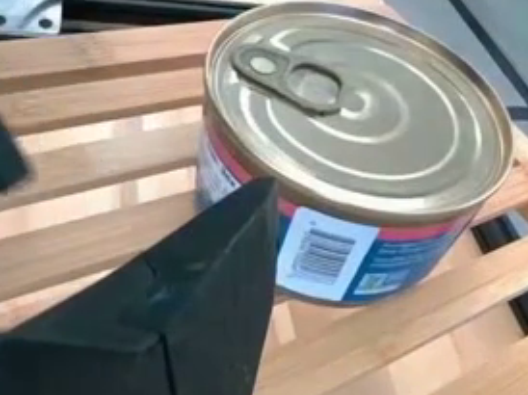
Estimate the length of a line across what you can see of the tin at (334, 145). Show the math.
Physical size ≈ 8.0 cm
Edges: (212, 43), (452, 243)
Size in pixels = sqrt((452 - 212)^2 + (243 - 43)^2) = 312 px
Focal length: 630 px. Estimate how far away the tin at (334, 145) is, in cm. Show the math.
Distance from the camera = focal length * physical size / size in pixels = 630 * 8.0 / 312 = 16.2 cm
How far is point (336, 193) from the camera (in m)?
0.139
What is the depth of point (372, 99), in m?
0.165
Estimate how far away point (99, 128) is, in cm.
21.8
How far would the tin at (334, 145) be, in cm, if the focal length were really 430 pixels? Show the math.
Distance from the camera = focal length * physical size / size in pixels = 430 * 8.0 / 312 = 11.0 cm
